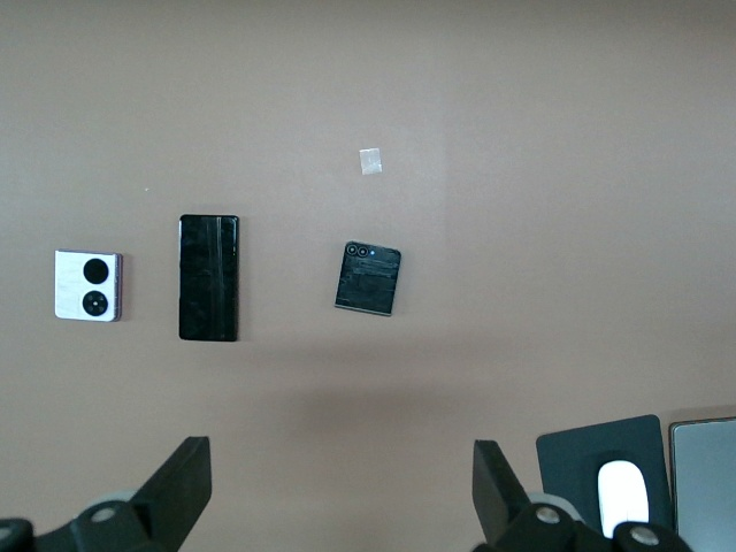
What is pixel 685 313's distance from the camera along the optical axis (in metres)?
0.56

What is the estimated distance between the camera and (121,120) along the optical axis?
542 mm

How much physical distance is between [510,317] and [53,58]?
0.64 metres

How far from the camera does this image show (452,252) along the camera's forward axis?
0.55m

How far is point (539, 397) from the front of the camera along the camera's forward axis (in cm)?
56.8

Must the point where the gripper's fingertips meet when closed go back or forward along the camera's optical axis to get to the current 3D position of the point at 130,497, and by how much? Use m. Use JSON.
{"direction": "back", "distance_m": 0.048}

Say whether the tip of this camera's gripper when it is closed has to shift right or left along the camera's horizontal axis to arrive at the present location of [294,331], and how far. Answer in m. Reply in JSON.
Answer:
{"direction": "left", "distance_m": 0.086}

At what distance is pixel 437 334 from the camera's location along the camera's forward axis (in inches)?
22.12

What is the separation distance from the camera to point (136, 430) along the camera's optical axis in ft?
1.88

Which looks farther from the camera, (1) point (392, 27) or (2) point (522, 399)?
(2) point (522, 399)

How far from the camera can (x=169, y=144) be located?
54.4 cm

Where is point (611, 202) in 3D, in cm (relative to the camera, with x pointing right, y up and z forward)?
(29.6, 9.7, 54.8)

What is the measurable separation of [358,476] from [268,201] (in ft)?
1.21

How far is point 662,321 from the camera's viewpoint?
0.56m

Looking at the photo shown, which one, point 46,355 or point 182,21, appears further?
point 46,355

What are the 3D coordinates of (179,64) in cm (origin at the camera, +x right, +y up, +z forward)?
(-23.2, 26.2, 53.5)

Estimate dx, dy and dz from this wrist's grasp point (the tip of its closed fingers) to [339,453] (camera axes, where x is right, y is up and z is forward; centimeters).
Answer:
(-3.1, -16.1, 41.0)

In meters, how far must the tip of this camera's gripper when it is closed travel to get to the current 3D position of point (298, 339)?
0.41

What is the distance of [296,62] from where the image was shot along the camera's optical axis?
1.754 feet

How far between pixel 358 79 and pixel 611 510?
62.2 cm

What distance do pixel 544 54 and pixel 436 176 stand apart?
19.4cm

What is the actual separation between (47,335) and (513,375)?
0.60 meters

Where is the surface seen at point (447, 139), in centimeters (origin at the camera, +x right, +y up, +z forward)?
(9.3, 17.2, 54.2)

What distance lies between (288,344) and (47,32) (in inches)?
18.65
